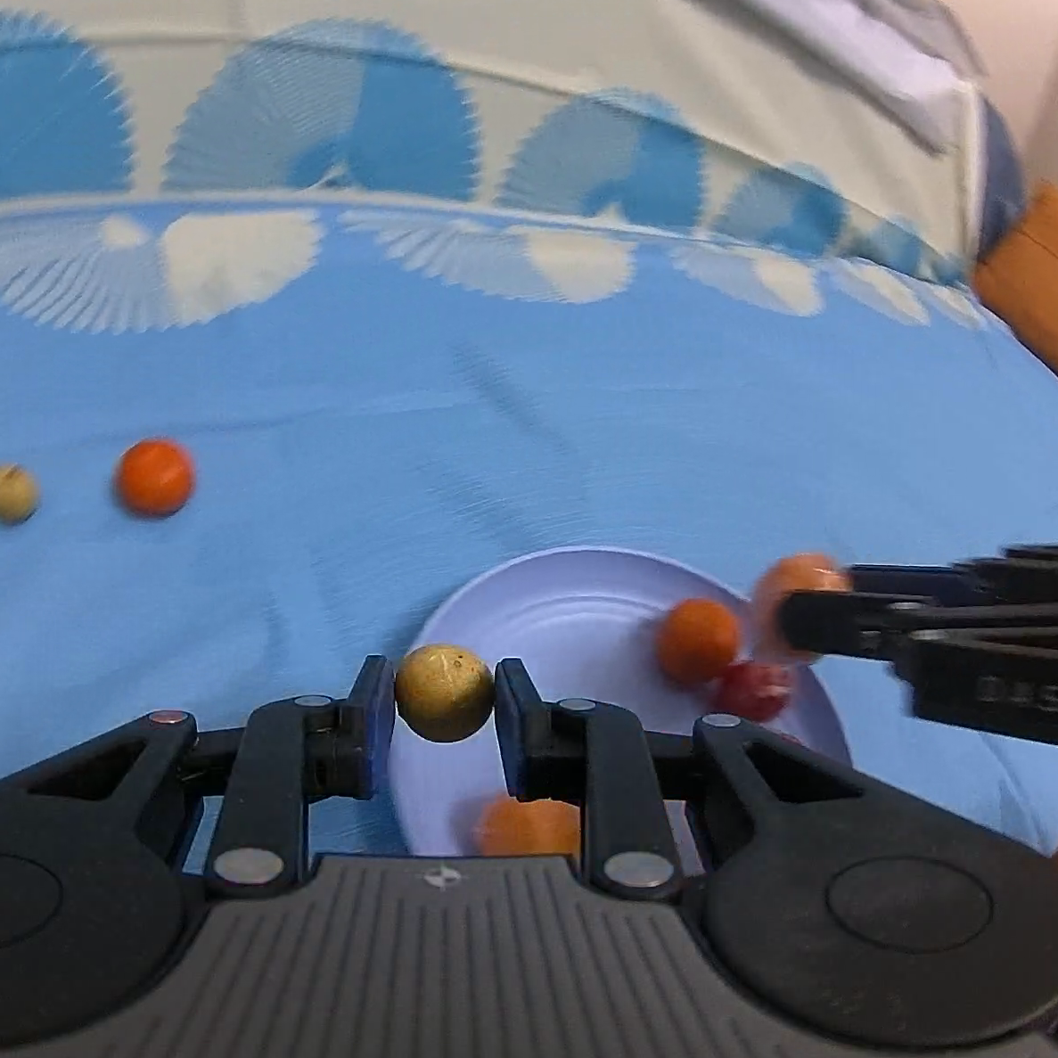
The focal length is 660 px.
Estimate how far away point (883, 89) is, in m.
0.64
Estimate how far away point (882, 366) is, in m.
0.59
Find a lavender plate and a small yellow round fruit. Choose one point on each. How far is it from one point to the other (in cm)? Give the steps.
Lavender plate: at (557, 582), depth: about 28.8 cm
Small yellow round fruit: at (446, 695), depth: about 13.7 cm
Gap in the image plane: about 4.9 cm
Depth gap = 28.8 - 13.7 = 15.1 cm
Total distance = sqrt(gap in the image plane^2 + depth gap^2) = sqrt(4.9^2 + 15.1^2) = 15.9 cm
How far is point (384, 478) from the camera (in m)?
0.34
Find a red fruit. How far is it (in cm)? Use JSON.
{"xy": [758, 689], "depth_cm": 25.3}
